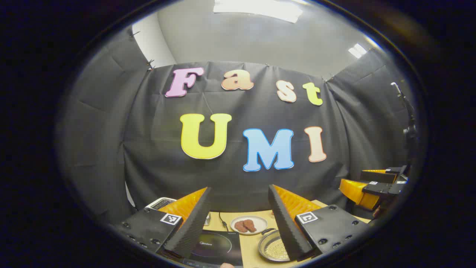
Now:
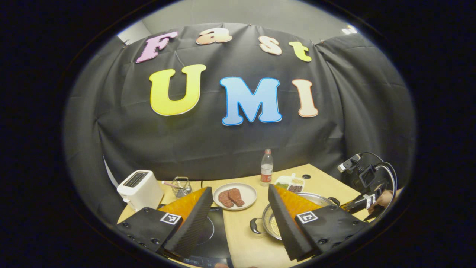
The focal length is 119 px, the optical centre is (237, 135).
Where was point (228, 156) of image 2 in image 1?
[246, 195]
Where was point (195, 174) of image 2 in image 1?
[214, 206]
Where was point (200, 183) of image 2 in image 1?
[218, 213]
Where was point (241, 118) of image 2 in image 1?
[259, 165]
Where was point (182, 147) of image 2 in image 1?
[206, 185]
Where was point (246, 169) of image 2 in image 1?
[260, 206]
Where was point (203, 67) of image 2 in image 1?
[229, 117]
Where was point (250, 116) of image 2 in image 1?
[266, 164]
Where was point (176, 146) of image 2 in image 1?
[200, 184]
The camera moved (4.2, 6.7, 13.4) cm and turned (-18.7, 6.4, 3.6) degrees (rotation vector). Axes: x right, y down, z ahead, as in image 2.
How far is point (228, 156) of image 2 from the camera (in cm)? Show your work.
Match in image 1: (246, 195)
Lens distortion: too large to triangulate
Estimated depth ≈ 67.0 cm
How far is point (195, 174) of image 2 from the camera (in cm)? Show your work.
Match in image 1: (214, 206)
Lens distortion: too large to triangulate
Estimated depth ≈ 66.3 cm
